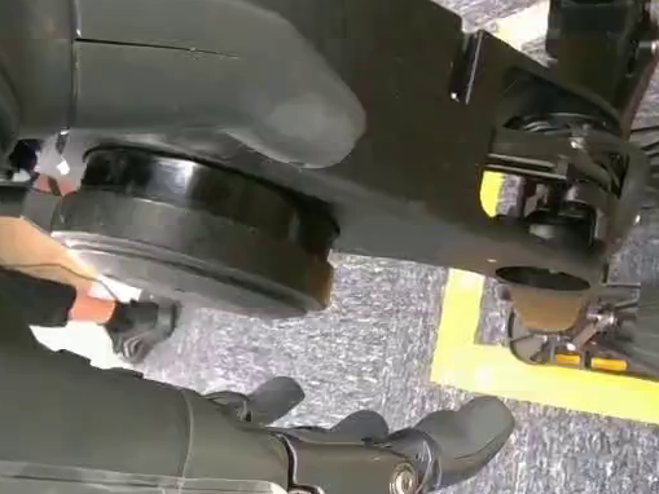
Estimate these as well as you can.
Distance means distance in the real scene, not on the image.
Please estimate how far point <478, 316> lies from point <60, 212>.
Answer: about 60.9 centimeters
Point <171, 144> to point <602, 153>, how far?
Answer: about 18.3 centimeters
Between point <602, 153> and point <61, 229>, what's closest to the camera?
Answer: point <61, 229>
